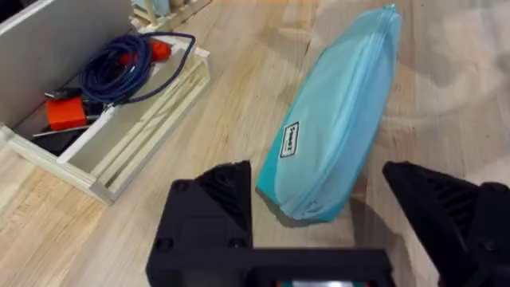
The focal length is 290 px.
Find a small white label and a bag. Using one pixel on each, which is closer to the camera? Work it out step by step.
Small white label: at (291, 131), depth ~ 23.5 cm
Bag: at (312, 166), depth ~ 20.4 cm
Depths: 20.4 < 23.5
Answer: bag
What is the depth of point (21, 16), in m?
0.23
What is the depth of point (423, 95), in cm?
33.7
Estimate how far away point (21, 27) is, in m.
0.23
